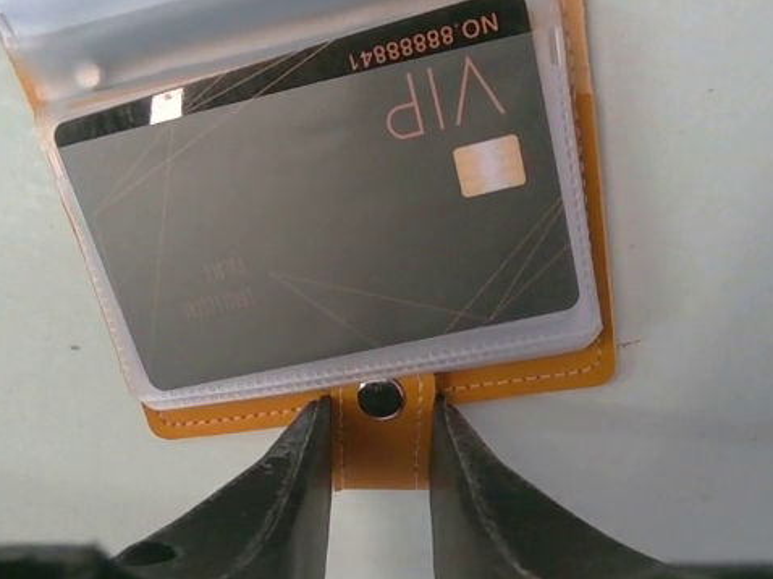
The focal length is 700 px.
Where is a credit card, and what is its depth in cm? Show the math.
Position in the image: (322, 209)
Endpoints: (107, 276), (551, 147)
Size in the image = √((551 − 107)² + (276 − 147)²) = 462 px
Real size ≈ 8.4 cm
Distance from the camera = focal length × real size / size in the image = 700 × 8.4 / 462 = 12.7 cm
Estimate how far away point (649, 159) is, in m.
0.129
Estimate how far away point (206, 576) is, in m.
0.063
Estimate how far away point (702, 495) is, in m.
0.157
